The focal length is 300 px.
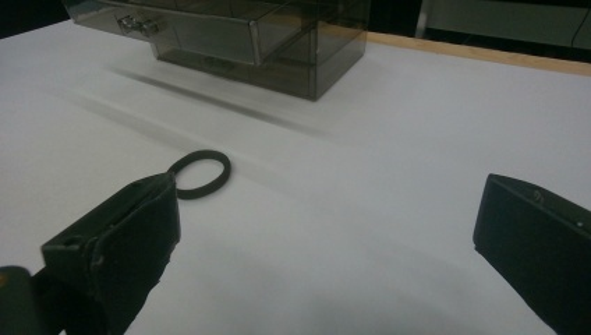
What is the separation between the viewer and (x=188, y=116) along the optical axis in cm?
28.7

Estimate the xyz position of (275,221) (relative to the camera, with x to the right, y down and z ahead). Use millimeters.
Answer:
(-13, 35, 194)

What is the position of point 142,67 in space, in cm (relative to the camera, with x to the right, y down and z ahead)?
(-18.8, -12.3, 37.2)

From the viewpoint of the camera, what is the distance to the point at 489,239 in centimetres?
8.3

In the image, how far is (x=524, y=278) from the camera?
0.241 feet

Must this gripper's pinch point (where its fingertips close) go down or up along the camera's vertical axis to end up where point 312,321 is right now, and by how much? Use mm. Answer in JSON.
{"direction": "down", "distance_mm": 69}

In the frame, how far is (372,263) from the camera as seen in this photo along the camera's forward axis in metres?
0.170

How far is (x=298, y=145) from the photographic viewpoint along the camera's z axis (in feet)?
0.822

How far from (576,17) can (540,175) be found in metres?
1.592

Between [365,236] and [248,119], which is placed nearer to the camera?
[365,236]

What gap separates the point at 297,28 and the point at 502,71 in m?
0.253

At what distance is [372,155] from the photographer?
23.8cm

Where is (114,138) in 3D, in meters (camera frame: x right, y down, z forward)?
(-0.157, -0.025, 0.263)

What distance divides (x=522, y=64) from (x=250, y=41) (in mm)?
355

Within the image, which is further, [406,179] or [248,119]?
[248,119]

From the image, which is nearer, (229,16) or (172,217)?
(172,217)

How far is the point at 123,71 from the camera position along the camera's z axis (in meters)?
0.365

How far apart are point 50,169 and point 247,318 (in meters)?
0.202

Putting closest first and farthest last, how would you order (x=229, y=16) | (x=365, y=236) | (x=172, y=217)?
(x=172, y=217) → (x=365, y=236) → (x=229, y=16)

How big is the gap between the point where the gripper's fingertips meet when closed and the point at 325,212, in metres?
0.090

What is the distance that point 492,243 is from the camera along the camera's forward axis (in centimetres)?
8.3

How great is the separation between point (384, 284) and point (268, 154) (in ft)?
0.425

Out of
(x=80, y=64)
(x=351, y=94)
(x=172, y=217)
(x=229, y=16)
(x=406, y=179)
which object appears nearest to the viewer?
(x=172, y=217)

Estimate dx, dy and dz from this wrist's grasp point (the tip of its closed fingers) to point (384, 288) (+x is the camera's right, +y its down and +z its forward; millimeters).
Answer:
(38, 57, 47)

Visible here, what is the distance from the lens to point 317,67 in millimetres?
273

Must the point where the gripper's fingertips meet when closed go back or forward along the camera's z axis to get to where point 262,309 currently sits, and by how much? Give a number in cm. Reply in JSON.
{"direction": "forward", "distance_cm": 4.1}

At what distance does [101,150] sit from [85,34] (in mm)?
338
